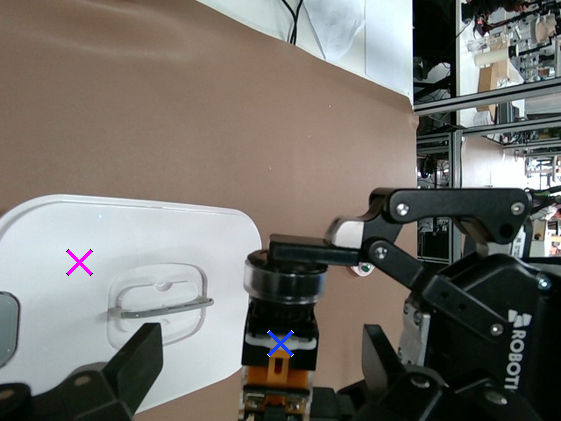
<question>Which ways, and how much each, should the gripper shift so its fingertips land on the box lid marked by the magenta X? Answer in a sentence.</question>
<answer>Head 18.9 centimetres to the left, 0.0 centimetres up and 16.5 centimetres forward.</answer>
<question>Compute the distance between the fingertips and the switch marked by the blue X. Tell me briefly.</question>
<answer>Approximately 2.1 centimetres.</answer>
